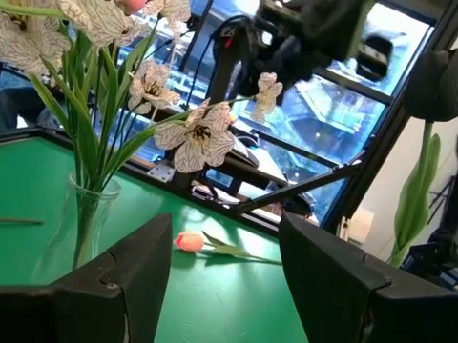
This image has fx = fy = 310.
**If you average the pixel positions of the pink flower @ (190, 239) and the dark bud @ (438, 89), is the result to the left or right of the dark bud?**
left

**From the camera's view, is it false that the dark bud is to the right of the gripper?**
no

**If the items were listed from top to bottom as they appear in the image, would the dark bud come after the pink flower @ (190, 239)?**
no

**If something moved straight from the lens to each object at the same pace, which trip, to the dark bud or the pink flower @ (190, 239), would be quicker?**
the dark bud

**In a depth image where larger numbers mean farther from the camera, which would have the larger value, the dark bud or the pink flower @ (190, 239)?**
the pink flower

